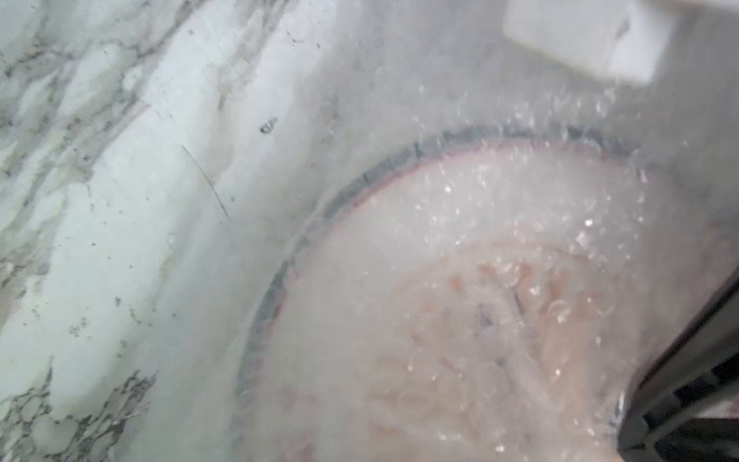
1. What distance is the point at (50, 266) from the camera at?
20.2 cm
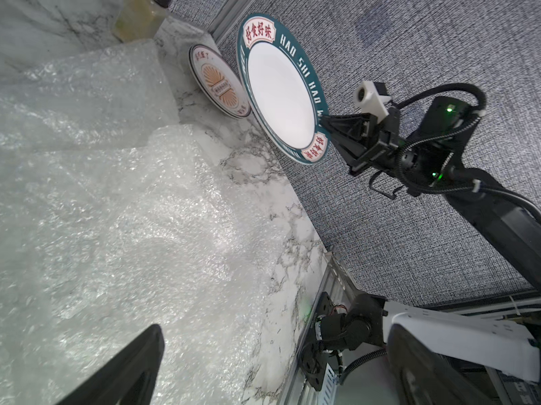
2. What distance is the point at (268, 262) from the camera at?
46.2 cm
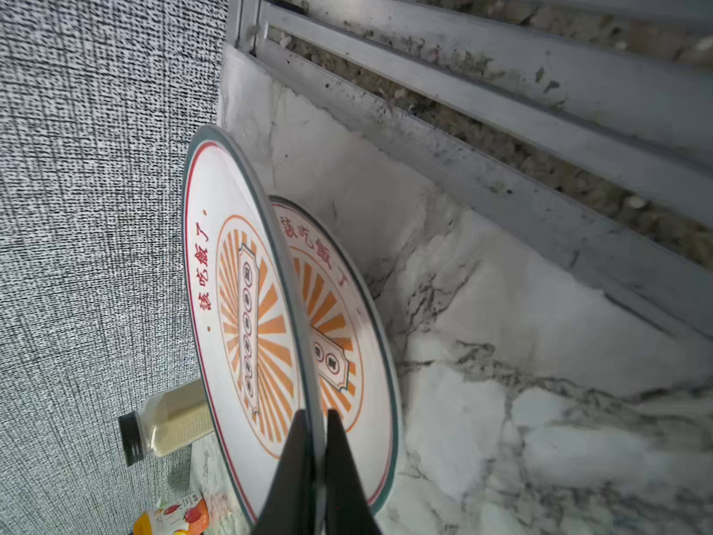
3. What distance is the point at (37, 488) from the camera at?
44.8 cm
